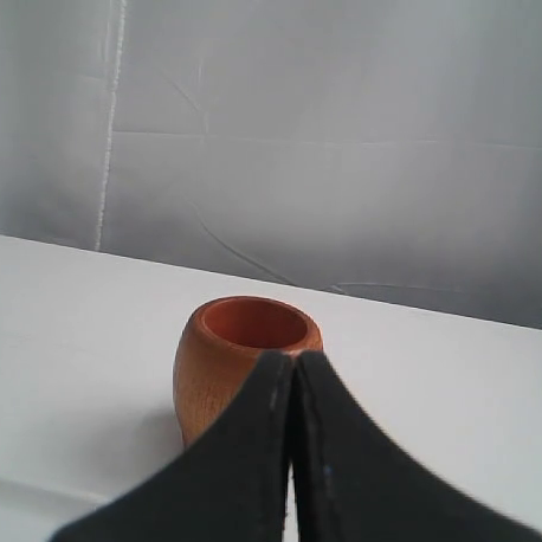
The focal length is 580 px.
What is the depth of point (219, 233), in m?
0.824
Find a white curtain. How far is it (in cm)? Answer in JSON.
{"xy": [381, 153], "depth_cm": 75.9}
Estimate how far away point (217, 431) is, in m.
0.083
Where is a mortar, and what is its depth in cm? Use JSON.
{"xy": [226, 356], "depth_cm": 36.4}
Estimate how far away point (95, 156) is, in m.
0.803
